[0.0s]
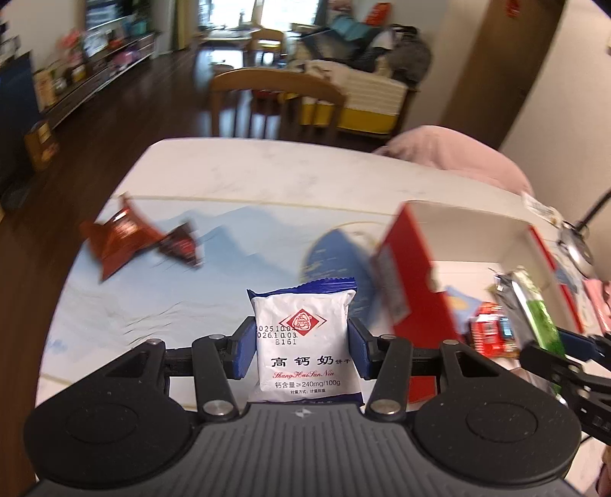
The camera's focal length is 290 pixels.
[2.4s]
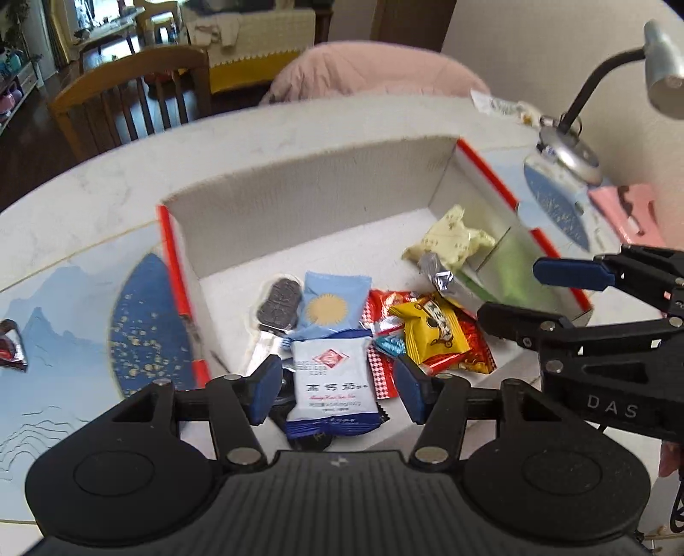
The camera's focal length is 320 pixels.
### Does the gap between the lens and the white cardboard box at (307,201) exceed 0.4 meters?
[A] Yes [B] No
[B]

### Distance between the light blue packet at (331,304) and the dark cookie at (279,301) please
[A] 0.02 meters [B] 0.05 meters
[B]

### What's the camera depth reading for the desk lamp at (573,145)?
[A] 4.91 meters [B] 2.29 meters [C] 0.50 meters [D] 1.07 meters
[C]

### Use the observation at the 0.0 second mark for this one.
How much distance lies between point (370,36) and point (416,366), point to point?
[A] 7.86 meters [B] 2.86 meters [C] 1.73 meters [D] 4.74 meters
[B]

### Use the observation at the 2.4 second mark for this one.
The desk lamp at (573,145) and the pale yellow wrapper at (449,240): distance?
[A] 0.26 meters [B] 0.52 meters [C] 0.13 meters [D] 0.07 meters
[B]

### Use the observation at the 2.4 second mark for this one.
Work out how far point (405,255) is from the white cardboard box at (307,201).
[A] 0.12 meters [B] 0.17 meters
[A]

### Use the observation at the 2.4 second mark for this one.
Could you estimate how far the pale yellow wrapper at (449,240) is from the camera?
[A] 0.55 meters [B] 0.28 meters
[B]

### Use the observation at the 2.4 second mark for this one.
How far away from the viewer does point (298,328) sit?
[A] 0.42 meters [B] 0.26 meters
[B]

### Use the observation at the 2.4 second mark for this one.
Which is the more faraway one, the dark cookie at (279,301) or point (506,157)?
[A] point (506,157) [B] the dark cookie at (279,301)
[A]

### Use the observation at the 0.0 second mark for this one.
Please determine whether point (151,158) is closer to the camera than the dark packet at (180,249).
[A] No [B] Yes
[A]

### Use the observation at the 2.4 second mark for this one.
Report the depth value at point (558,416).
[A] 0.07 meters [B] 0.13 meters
[A]

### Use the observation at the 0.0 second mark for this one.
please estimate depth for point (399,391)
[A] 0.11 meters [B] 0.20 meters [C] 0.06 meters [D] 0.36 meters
[C]

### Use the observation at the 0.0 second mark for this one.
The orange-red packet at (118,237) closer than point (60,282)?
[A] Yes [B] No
[A]

